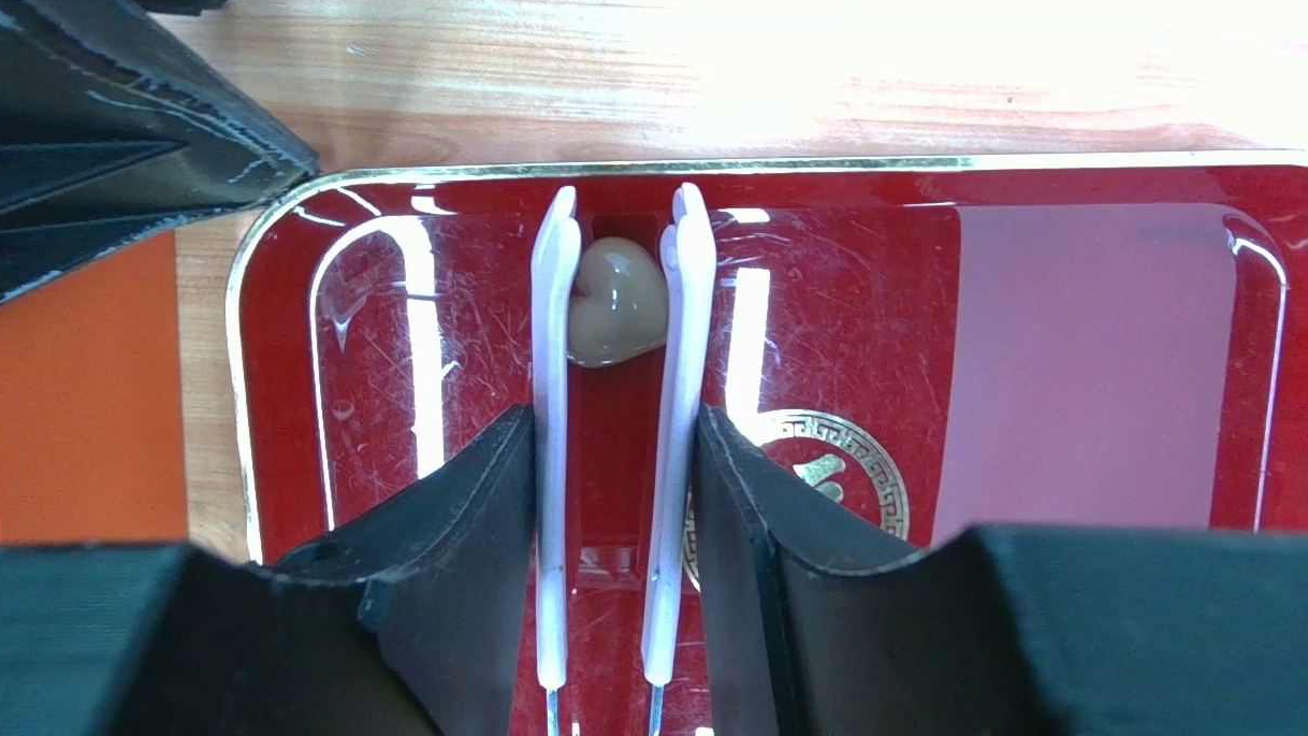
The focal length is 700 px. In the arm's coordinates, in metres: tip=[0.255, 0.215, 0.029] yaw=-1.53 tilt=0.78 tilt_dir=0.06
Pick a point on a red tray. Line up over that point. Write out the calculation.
Red tray: pixel (1009, 323)
Where the gripper would land: (610, 416)
Gap right in the picture ≈ 0.093 m
Gap up in the picture ≈ 0.021 m
Picture right, in the arm's axes = (cos(yaw), sin(yaw)) = (cos(-1.53), sin(-1.53)) = (0.041, -0.999)
Picture up, in the arm's axes = (-sin(yaw), cos(yaw)) = (0.999, 0.041)
Move = gap right * picture right + gap up * picture up = 0.093 * (0.041, -0.999) + 0.021 * (0.999, 0.041) = (0.025, -0.092) m
New position = tip + move = (0.255, 0.215) + (0.025, -0.092) = (0.280, 0.123) m
Length of the move = sqrt(0.025^2 + (-0.092)^2) = 0.095 m
Already lined up (within 0.02 m)? 0.095 >= 0.02, so no
